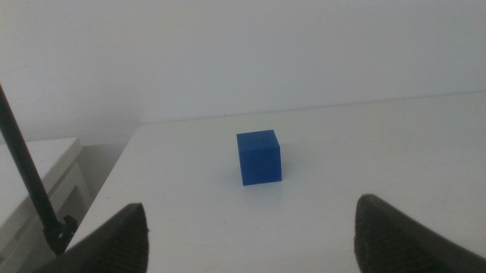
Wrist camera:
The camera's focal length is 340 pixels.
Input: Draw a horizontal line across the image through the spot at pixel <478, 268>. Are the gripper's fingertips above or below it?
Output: Above
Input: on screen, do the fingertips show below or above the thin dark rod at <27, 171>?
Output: Below
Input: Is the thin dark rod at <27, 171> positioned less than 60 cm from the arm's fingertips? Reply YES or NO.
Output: YES
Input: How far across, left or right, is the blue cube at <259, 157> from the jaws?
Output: Right: 1.7 cm
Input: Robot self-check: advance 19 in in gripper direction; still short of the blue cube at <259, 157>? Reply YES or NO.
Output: NO
